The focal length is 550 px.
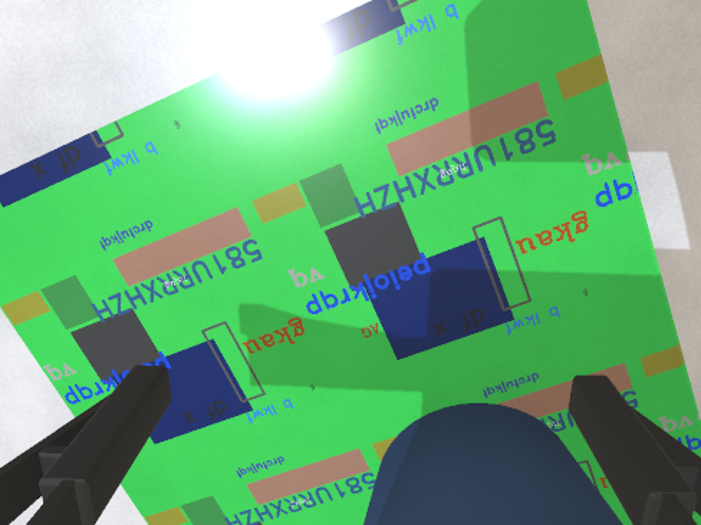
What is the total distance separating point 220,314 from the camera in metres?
0.140

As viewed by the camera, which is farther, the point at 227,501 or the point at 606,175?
the point at 227,501

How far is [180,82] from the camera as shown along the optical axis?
152 mm

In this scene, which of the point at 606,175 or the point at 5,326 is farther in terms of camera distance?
the point at 5,326

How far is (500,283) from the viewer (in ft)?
0.431

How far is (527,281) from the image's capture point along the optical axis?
131 mm

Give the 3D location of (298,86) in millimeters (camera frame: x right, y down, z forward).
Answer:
(-11, -38, 121)

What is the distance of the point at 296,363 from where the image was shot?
14.3 centimetres

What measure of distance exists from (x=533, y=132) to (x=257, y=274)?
0.236 feet

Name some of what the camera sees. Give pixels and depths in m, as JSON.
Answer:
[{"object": "book", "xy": [345, 264], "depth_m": 0.133}]

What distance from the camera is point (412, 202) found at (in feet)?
0.416

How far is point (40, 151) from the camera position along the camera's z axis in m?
0.161

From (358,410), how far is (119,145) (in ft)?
0.288

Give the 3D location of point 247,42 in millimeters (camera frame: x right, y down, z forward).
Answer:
(-27, -58, 147)

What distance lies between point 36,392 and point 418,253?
14.2 cm

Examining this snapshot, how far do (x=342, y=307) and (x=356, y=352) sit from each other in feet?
0.042

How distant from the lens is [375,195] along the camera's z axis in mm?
127
